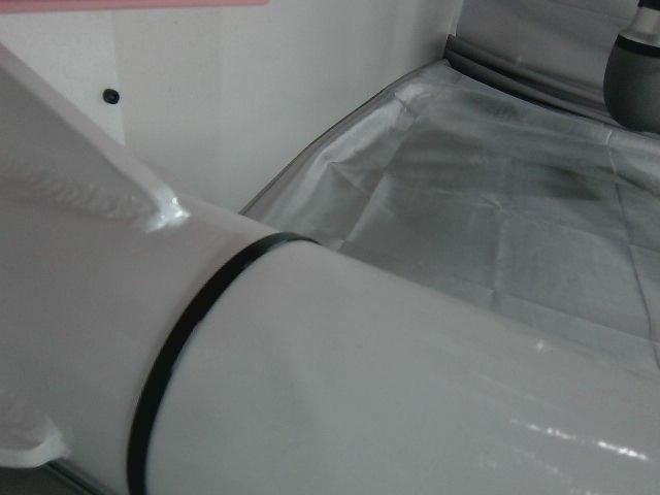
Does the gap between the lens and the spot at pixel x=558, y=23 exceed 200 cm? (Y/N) N
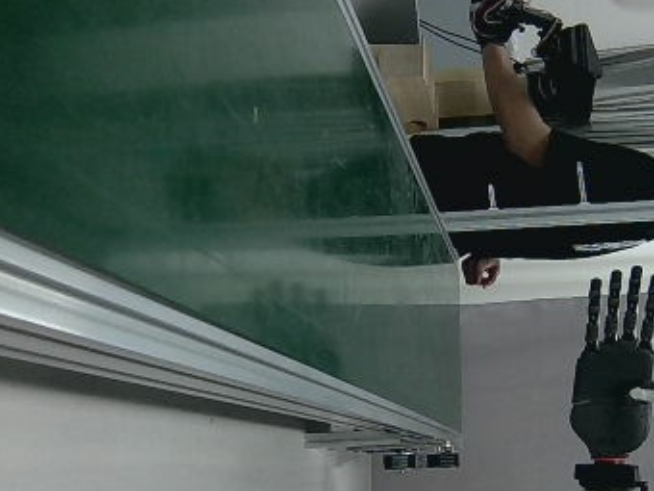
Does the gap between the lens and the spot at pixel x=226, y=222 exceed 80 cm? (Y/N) N
